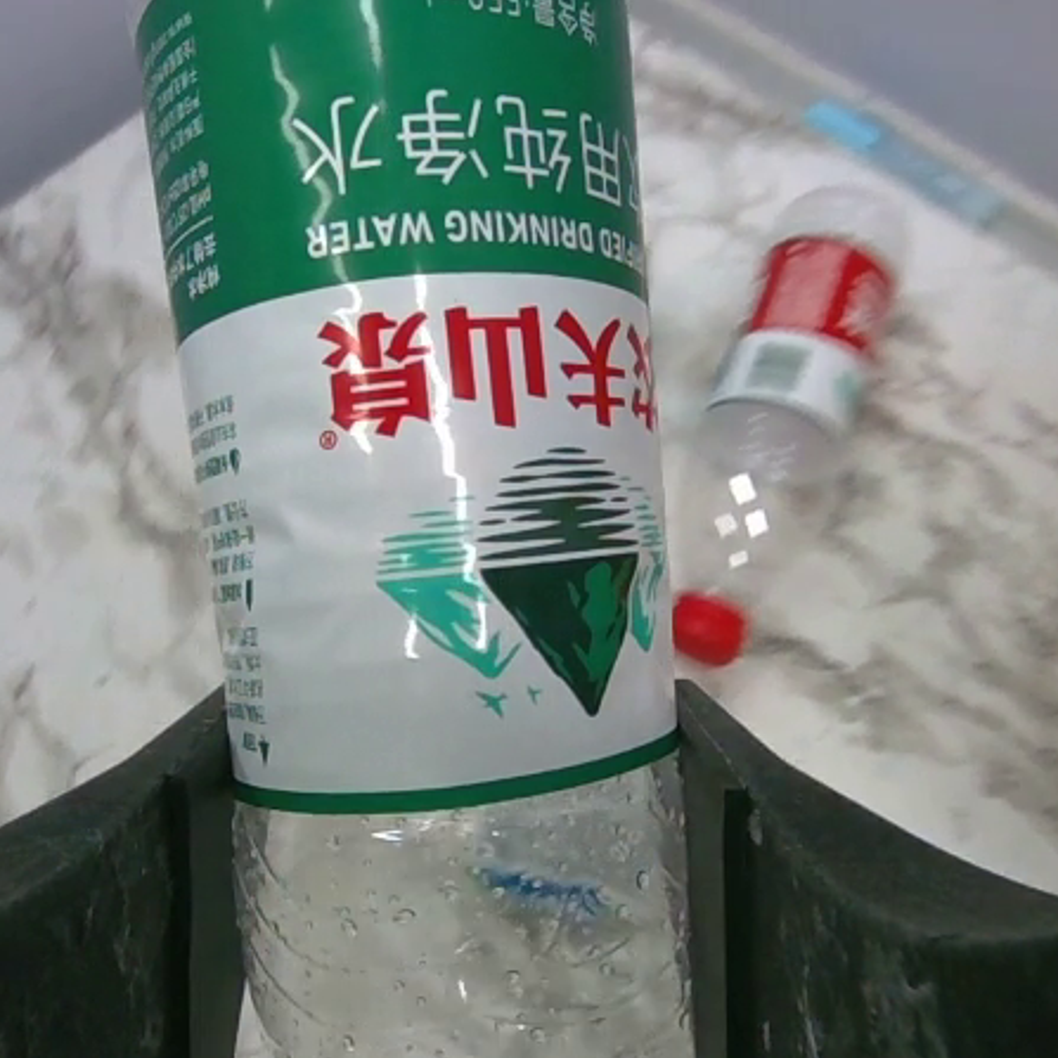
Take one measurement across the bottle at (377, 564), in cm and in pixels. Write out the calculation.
Physical size: about 5.0 cm
Opposite edges: (215, 577), (661, 542)
Size in pixels = sqrt((661 - 215)^2 + (577 - 542)^2) = 447 px
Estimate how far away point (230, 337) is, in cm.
10.8
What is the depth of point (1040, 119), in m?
0.493
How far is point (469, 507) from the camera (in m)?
0.105
